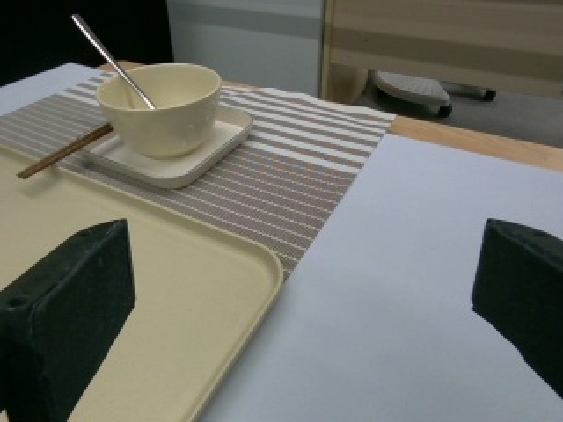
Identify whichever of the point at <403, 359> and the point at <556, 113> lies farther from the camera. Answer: point at <556, 113>
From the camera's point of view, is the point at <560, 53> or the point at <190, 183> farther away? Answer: point at <560, 53>
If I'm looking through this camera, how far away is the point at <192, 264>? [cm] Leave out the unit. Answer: 27.4
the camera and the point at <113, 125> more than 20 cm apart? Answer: Yes.
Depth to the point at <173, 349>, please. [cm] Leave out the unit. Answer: 22.2
